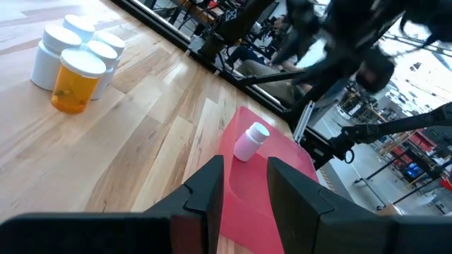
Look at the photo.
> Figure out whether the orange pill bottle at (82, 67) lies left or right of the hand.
Left
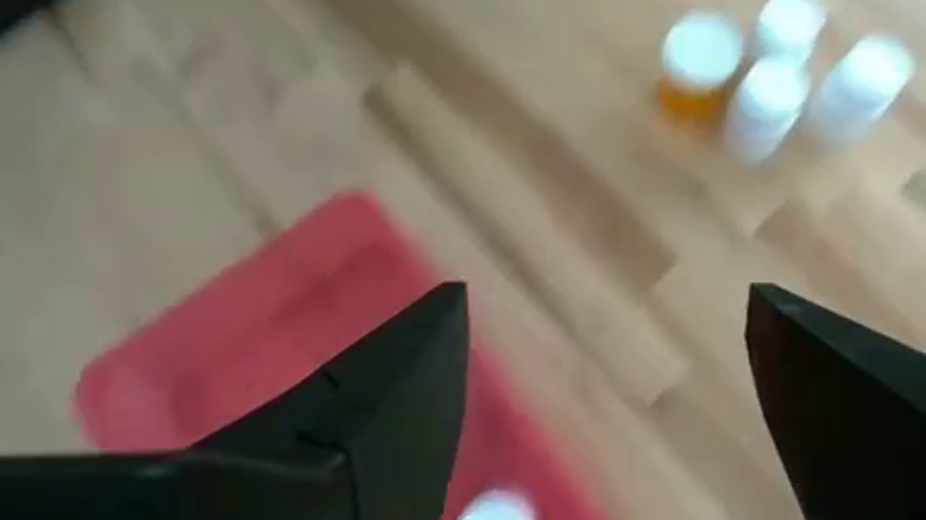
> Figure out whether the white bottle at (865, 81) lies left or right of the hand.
Right
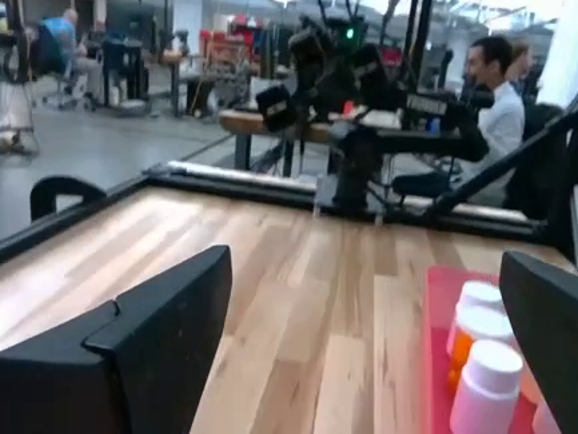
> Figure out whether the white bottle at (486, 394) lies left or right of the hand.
Right
